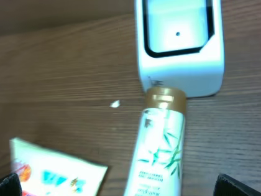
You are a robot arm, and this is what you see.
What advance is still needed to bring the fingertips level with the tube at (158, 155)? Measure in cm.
about 10.0 cm
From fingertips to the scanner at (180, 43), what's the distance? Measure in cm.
about 17.6 cm
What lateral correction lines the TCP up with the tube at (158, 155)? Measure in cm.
4.4 cm to the right
